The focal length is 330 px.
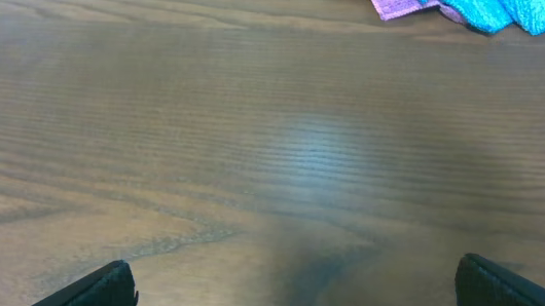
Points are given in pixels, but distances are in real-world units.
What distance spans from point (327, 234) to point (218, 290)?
6.8 centimetres

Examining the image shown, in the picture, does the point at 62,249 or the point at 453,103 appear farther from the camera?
the point at 453,103

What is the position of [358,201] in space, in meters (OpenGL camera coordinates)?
(0.053, -0.030, -0.203)

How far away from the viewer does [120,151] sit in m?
0.235

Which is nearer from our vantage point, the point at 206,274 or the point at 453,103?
the point at 206,274

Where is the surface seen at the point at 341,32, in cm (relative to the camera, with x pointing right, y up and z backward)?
(6.0, 10.3, -28.4)

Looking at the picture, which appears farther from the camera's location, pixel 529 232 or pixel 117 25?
pixel 117 25

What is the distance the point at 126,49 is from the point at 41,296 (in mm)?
197

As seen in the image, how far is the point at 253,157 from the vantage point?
22.5cm

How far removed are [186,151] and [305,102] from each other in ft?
0.303

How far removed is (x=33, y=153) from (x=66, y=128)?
1.05 inches

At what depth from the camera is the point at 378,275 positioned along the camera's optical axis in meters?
0.179

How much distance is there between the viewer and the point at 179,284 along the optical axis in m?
0.184

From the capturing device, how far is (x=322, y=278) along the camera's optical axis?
0.591ft

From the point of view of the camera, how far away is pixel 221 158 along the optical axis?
22.6 centimetres

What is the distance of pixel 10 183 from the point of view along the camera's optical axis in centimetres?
22.7

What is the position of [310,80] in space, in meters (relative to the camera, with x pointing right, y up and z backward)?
(0.029, 0.056, -0.257)

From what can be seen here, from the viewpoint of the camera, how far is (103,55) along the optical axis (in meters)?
0.288

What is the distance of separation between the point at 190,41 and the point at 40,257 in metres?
0.193

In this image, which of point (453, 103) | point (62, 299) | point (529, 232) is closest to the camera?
point (62, 299)

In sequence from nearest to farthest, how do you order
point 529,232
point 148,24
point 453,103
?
point 529,232 → point 453,103 → point 148,24

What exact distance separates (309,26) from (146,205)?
7.78 inches

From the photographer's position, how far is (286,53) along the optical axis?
0.902ft
